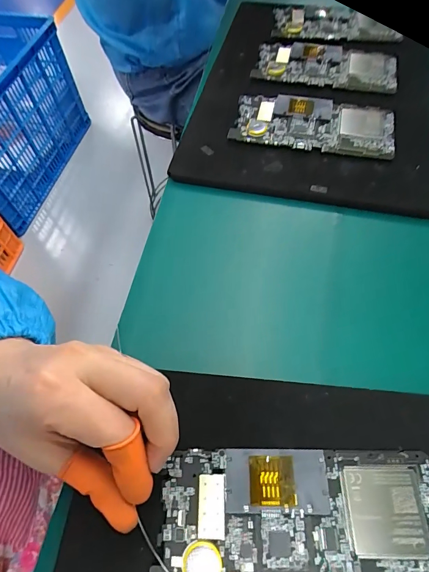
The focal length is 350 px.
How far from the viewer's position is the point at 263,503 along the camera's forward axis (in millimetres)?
192

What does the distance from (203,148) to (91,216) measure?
110.8 centimetres

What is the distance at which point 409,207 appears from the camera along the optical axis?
0.997ft

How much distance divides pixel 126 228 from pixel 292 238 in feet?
3.717

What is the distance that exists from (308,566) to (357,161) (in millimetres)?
303

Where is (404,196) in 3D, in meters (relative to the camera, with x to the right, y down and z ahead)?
(0.164, -0.077, 0.305)

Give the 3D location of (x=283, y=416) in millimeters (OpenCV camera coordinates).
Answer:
(43, 81, 219)

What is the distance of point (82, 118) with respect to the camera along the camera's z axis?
1.375m

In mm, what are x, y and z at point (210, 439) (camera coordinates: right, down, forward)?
(-2, 91, 211)

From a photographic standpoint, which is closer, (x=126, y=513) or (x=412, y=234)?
(x=126, y=513)

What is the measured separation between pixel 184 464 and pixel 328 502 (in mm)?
82

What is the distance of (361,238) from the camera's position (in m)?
0.321

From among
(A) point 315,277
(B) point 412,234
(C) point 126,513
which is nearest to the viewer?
(C) point 126,513

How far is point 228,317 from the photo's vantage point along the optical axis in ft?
1.237

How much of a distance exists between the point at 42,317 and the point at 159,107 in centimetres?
55.4

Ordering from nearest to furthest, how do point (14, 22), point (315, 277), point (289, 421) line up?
1. point (289, 421)
2. point (315, 277)
3. point (14, 22)

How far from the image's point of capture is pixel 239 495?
193 millimetres

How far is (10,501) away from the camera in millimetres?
284

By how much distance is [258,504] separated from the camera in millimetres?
192

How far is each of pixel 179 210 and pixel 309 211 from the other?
0.120m

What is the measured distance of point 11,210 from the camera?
3.935 ft

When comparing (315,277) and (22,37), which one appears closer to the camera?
(315,277)
